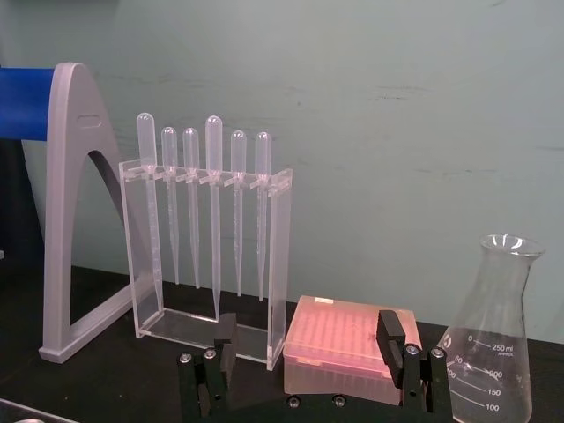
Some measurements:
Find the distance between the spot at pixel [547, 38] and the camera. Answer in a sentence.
It's about 55.9cm away.
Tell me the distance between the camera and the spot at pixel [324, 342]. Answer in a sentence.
I'd estimate 29.4cm.
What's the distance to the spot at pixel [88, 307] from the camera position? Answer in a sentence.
I'd say 43.4cm.
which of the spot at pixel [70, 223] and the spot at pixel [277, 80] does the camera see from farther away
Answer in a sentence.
The spot at pixel [277, 80] is further away.
